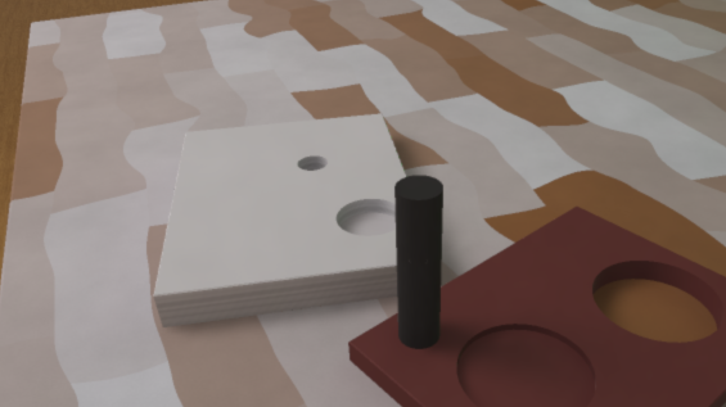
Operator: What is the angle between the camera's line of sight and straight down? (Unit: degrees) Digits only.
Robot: 58
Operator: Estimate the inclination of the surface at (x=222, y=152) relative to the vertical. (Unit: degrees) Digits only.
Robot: 90
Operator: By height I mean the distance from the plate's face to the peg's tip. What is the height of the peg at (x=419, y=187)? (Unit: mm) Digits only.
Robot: 66
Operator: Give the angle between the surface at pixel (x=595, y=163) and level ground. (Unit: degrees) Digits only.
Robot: 0
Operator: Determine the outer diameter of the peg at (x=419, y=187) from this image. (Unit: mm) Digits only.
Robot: 16
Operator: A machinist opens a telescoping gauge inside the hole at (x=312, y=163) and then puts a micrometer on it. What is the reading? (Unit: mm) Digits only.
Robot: 17
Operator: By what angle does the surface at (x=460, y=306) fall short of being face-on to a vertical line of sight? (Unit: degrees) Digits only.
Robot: 0
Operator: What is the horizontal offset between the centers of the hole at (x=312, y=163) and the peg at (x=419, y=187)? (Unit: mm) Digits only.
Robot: 137
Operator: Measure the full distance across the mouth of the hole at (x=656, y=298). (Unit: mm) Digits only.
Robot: 51
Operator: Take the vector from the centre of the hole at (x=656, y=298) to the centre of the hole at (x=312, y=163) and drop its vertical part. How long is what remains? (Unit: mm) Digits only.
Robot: 186
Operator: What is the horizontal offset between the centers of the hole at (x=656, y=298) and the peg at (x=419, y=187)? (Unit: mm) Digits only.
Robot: 99
